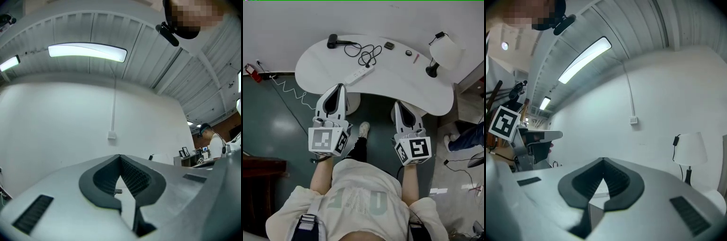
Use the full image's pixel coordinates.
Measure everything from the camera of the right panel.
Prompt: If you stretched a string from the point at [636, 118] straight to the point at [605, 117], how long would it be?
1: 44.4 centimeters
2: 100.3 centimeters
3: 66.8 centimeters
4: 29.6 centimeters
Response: 1

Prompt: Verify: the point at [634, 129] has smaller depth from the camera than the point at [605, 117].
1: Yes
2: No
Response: 1

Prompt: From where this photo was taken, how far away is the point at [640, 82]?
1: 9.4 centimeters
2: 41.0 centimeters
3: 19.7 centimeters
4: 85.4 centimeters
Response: 4

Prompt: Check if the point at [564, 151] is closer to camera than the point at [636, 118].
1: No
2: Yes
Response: 1

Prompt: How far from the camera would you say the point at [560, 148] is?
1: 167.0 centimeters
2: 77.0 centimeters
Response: 1

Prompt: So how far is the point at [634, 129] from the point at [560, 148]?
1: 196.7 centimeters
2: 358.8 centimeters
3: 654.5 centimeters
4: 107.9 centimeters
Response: 1

